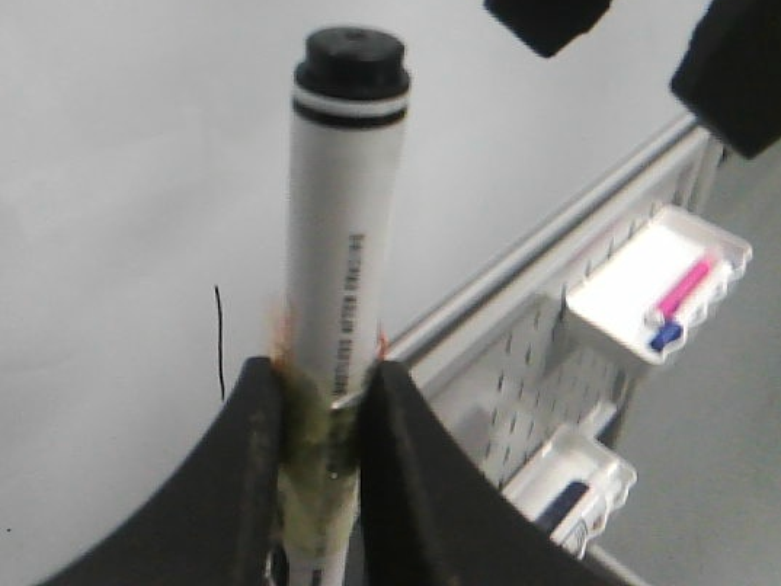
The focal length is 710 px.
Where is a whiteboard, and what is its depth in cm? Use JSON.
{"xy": [82, 54], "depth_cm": 19.5}
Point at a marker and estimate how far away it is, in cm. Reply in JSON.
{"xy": [352, 80], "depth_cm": 7.9}
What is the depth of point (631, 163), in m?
0.545
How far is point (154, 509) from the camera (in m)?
0.073
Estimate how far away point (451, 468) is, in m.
0.082
